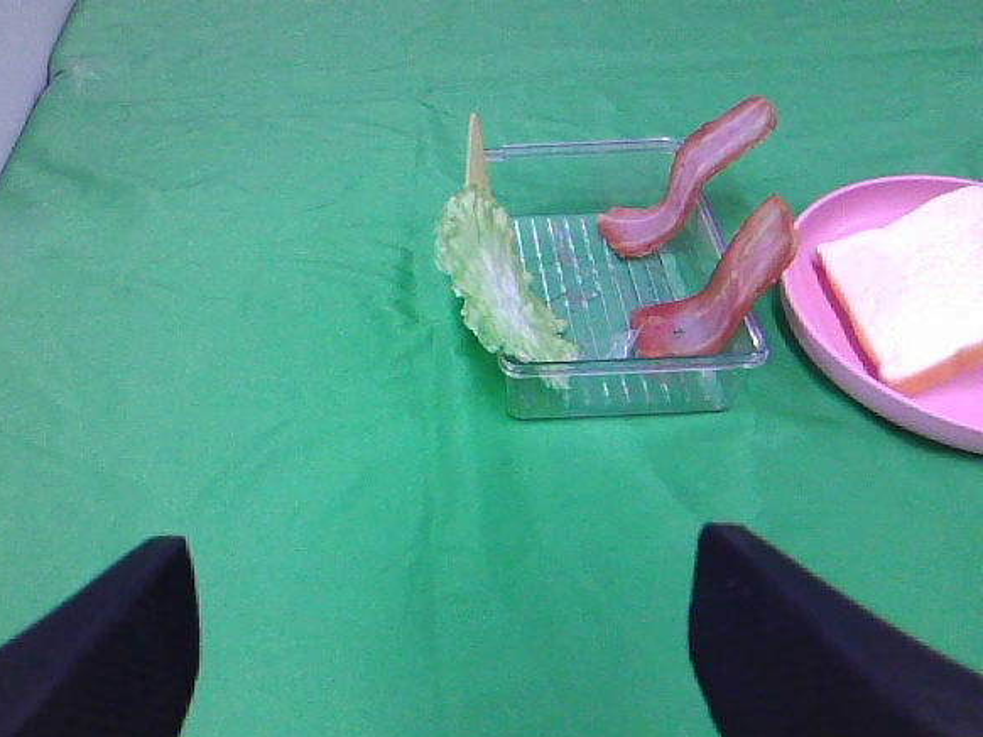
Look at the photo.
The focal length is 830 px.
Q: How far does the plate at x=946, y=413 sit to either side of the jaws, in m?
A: right by 0.272 meters
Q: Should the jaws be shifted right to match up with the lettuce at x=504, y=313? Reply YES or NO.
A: YES
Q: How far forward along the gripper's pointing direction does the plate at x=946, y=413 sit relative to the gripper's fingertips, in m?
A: approx. 0.300 meters
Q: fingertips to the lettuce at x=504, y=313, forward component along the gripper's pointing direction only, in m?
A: approx. 0.304 meters
